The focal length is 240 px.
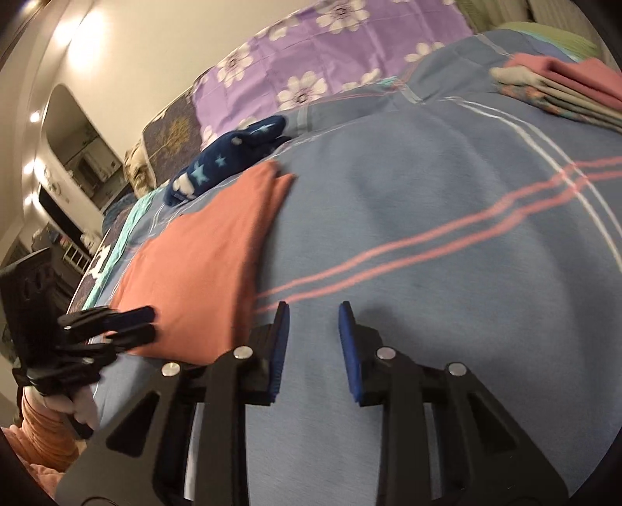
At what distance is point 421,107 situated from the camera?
0.25 meters

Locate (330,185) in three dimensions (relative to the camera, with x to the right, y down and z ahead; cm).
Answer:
(1.8, -5.9, 22.4)

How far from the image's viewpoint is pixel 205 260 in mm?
256

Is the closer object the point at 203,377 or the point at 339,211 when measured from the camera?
the point at 203,377

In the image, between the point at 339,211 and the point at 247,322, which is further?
the point at 339,211

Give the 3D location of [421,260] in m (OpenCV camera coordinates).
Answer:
(0.064, 0.008, 0.128)

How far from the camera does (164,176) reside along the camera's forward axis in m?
1.24

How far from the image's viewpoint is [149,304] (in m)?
0.26

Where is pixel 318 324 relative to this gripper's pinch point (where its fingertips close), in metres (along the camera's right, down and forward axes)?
(0.003, 0.011, 0.011)

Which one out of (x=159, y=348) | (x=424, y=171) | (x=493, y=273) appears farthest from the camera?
(x=159, y=348)

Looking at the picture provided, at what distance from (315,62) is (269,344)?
1.09m

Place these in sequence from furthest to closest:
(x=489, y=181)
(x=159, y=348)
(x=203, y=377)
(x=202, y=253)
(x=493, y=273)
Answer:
(x=202, y=253) → (x=159, y=348) → (x=489, y=181) → (x=493, y=273) → (x=203, y=377)

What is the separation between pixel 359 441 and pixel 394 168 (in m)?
0.19

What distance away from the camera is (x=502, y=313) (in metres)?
0.08

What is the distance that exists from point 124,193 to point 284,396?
3.67 meters

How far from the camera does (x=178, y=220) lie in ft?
1.30

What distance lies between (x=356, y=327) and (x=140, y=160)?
1.69 m

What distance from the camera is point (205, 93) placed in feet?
3.29

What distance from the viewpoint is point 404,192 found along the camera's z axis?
6.43 inches

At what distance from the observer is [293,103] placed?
35.26 inches

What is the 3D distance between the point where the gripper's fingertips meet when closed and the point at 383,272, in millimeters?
48

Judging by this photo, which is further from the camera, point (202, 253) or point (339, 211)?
point (202, 253)

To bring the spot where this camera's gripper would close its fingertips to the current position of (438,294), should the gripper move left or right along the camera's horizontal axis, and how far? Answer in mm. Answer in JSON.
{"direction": "right", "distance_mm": 65}

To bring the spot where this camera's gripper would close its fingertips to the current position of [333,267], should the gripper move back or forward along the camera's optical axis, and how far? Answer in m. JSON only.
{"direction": "forward", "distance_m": 0.034}

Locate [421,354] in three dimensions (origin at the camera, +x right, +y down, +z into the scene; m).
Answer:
(0.052, 0.051, 0.096)

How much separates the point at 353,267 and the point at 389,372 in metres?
0.09

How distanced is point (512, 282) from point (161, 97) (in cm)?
176.2
